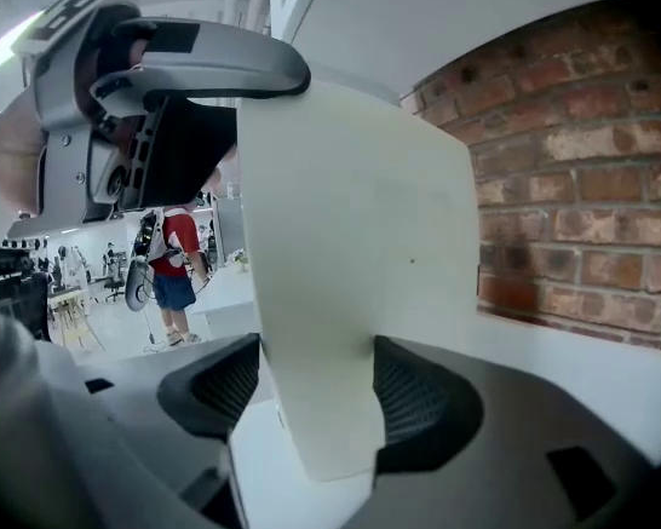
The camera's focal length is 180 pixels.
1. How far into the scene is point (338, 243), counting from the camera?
8.9 cm.
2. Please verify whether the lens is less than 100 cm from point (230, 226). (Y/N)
N.
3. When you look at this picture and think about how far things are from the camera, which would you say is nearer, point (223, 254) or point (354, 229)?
Point (354, 229).
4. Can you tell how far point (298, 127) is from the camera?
7.3 cm.
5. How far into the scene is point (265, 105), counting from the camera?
6.4 cm.
